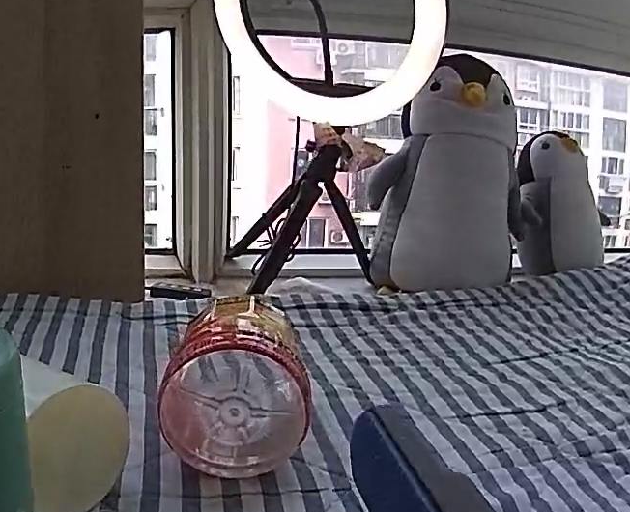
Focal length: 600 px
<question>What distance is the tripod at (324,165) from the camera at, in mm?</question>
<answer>~643 millimetres</answer>
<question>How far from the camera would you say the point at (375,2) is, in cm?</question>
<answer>~65.5 centimetres</answer>
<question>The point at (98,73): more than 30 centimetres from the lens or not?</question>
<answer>Yes</answer>
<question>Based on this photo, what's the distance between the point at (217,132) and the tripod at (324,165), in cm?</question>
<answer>~13.9 centimetres</answer>
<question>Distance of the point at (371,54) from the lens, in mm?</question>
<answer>~676 millimetres</answer>
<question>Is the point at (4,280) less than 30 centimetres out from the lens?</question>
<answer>No</answer>
